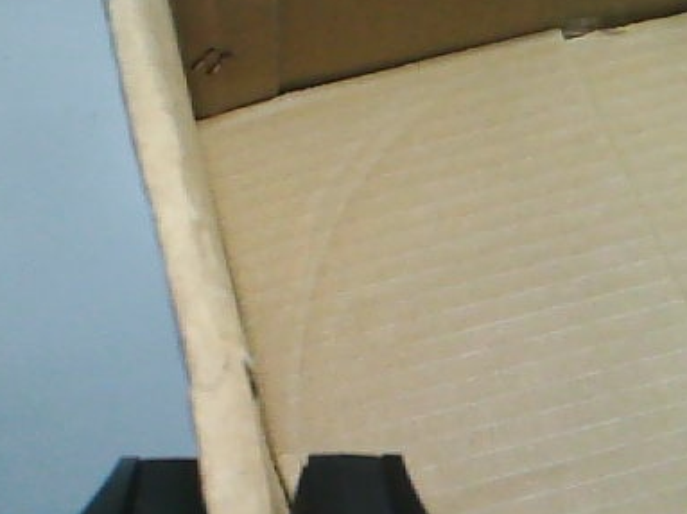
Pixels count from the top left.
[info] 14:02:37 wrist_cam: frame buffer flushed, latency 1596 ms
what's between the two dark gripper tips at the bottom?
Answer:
the side wall of the cardboard box
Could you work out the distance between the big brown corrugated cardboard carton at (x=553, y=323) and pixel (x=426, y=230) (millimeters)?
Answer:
Looks like 52 mm.
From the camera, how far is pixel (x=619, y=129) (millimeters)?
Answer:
Somewhere near 337 mm.
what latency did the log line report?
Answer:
1596 ms
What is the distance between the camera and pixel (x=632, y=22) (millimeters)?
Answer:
That's 359 mm.
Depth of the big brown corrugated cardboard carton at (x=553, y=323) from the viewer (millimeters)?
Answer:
304 mm, roughly.
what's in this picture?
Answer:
a close view into an empty-looking brown cardboard box on a blue-gray surface, with two black gripper tips at the bottom edge.
